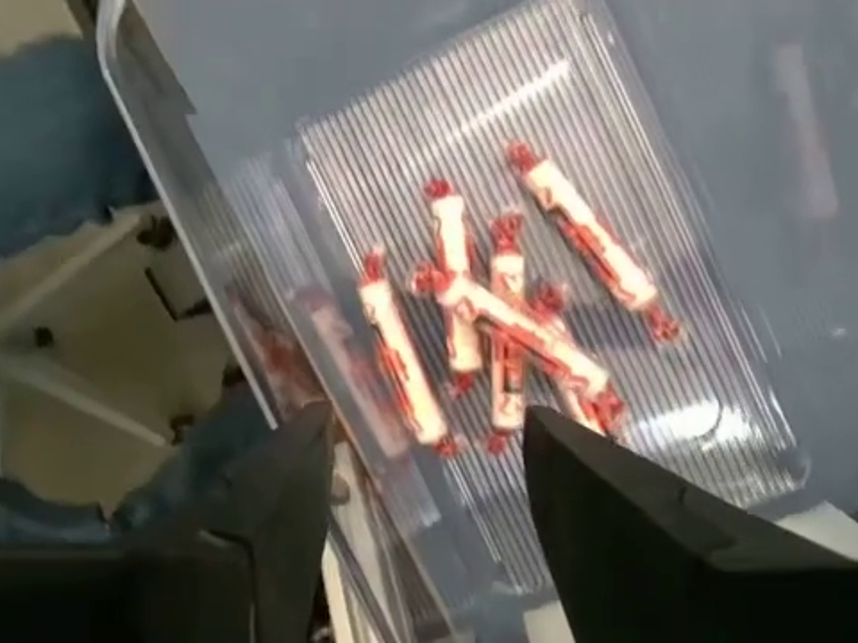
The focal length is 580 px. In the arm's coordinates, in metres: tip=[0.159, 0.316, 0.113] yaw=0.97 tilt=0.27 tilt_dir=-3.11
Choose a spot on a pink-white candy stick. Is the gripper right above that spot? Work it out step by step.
Pink-white candy stick: at (444, 199)
Where the gripper would land: (455, 334)
Gap right in the image ≈ -0.005 m
Gap up in the image ≈ 0.048 m
Image right, in the arm's axes = (cos(yaw), sin(yaw)) = (cos(0.97), sin(0.97)) = (0.565, 0.825)
Image up, in the arm's axes = (-sin(yaw), cos(yaw)) = (-0.825, 0.565)
Move = gap right × image right + gap up × image up = -0.005 × (0.565, 0.825) + 0.048 × (-0.825, 0.565) = (-0.042, 0.023) m
Goal = tip + move = (0.159, 0.316) + (-0.042, 0.023) = (0.117, 0.339) m
Length of the move = √((-0.042)² + 0.023²) = 0.048 m
Lined up (within 0.02 m)? 0.048 ≥ 0.02, so no
